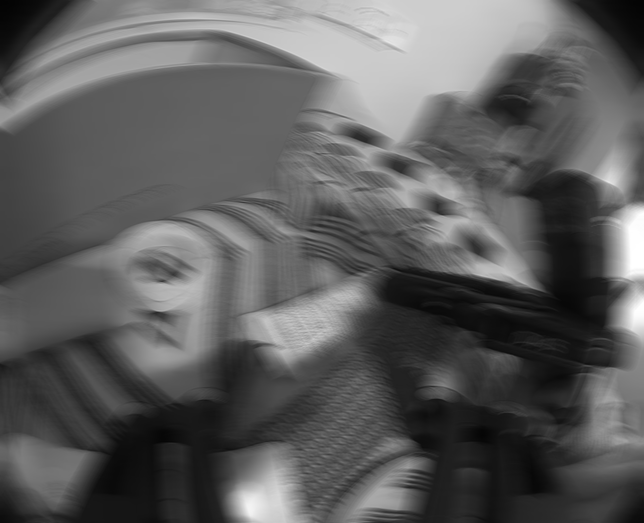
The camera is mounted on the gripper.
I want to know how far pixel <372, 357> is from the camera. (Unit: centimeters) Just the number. 14.3
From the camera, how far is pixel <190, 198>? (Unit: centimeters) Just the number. 14.1
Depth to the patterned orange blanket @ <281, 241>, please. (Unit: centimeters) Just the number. 16.8
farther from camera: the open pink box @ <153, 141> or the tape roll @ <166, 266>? tape roll
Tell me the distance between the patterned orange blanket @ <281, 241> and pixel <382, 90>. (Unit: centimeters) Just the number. 56.6
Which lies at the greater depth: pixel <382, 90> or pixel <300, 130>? pixel <382, 90>
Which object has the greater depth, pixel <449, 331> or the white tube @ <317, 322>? pixel <449, 331>
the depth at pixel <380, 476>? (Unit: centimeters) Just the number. 10.3
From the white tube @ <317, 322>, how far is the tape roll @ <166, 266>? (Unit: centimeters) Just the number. 9.5
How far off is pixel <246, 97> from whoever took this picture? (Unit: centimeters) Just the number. 10.2
